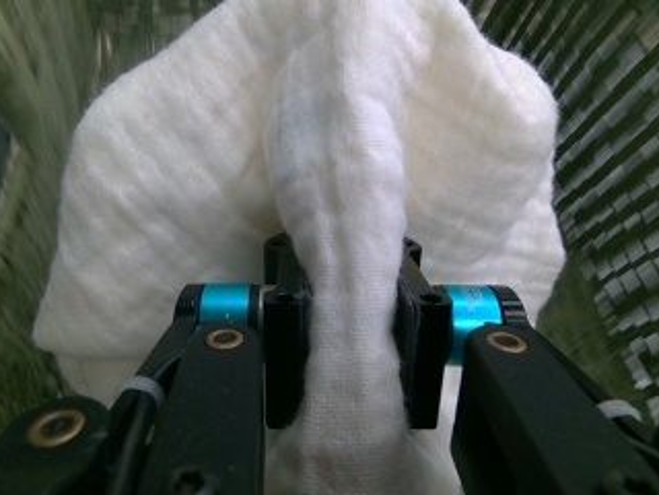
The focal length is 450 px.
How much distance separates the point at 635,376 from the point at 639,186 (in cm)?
8.8

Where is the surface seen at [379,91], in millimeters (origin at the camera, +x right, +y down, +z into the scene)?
(10, -32, 94)

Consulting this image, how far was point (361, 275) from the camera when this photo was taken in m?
0.084

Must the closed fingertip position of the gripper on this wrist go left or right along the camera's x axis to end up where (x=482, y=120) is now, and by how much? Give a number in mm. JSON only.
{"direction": "right", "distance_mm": 35}

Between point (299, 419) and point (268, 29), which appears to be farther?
point (268, 29)

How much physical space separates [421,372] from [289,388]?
0.023 metres

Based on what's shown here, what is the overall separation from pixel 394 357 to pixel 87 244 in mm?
72

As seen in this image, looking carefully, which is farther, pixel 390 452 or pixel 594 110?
pixel 594 110

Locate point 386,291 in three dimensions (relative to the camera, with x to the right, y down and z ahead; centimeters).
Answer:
(1.0, 0.8, 8.5)

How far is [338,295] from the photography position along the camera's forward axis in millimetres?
83

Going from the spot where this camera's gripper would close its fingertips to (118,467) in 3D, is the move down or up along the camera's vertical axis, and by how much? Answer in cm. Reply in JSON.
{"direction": "down", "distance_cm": 1.8}

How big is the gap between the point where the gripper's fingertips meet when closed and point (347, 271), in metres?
0.030

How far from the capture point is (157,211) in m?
0.101

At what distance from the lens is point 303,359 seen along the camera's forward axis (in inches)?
3.16

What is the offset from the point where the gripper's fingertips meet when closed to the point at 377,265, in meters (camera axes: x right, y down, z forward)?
(0.008, -0.004, -0.029)

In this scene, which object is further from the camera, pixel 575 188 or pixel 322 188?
pixel 575 188

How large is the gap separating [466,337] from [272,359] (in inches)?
1.33

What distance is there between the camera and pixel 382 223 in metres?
0.087

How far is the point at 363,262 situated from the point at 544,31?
24.2cm

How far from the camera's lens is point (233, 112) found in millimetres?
102

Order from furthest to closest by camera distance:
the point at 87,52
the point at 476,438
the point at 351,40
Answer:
the point at 87,52 > the point at 351,40 > the point at 476,438

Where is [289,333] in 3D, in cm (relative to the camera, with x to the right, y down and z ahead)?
(-0.7, 1.5, 7.7)

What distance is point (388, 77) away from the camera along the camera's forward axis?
0.096 metres

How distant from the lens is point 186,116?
10.0 centimetres

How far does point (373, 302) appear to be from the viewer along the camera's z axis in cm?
8.3

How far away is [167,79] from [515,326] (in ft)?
0.295

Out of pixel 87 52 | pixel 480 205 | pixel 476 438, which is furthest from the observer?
pixel 87 52
